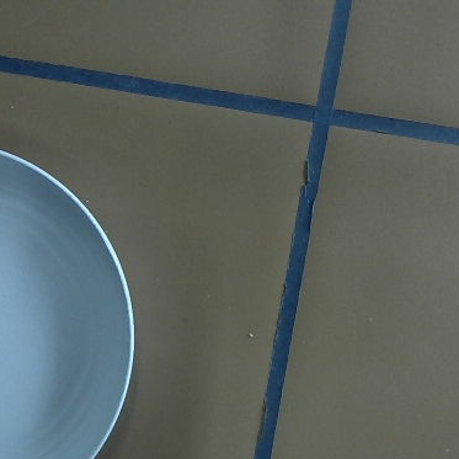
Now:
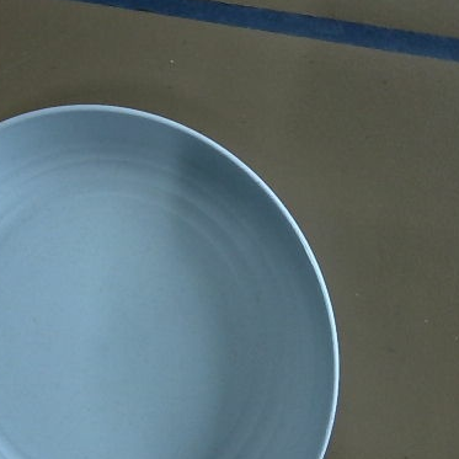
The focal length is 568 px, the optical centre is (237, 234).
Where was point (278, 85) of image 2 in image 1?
[93, 124]
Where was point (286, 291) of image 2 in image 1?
[98, 277]
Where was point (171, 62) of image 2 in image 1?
[11, 107]
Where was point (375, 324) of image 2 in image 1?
[171, 300]
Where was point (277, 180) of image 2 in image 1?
[94, 195]
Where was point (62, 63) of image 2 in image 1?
out of view
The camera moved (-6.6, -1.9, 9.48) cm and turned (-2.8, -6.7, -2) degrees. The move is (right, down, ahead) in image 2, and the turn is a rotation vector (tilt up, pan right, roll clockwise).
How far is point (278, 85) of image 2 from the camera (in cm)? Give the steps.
Same point in image 1: (93, 124)
Lens distortion: small
With the camera's turn undone = (93, 124) rotated by (2.8, 6.7, 2) degrees = (165, 94)
Disparity in x = 165 - 278 = -113 px
Pixels from centre = 165 - 237 = -72 px
Depth = (focal length · move right - pixels from centre · move ahead) / disparity = (568 · (-6.6) - (-72) · 9.48) / (-113) = (-3748.8 - (-682.56)) / (-113) = -3066.24 / (-113) = 27.1 cm
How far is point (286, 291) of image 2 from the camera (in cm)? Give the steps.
Same point in image 1: (98, 277)
Lens distortion: small
With the camera's turn undone = (98, 277) rotated by (2.8, 6.7, 2) degrees = (166, 245)
Disparity in x = 166 - 286 = -120 px
Pixels from centre = 166 - 237 = -71 px
Depth = (focal length · move right - pixels from centre · move ahead) / disparity = (568 · (-6.6) - (-71) · 9.48) / (-120) = (-3748.8 - (-673.08)) / (-120) = -3075.72 / (-120) = 25.6 cm
